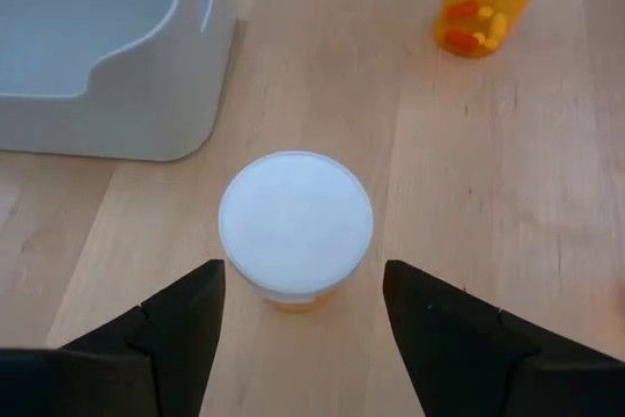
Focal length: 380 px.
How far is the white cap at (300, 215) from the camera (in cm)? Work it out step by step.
Actual size ≈ 4.2 cm
Endpoints: (246, 278), (344, 167)
Size in pixels = sqrt((344 - 246)^2 + (278 - 167)^2) = 148 px
Distance = focal length * actual size / size in pixels = 380 * 4.2 / 148 = 10.8 cm
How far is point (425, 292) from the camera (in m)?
0.082
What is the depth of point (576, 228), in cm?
16.4
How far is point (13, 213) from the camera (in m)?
0.191
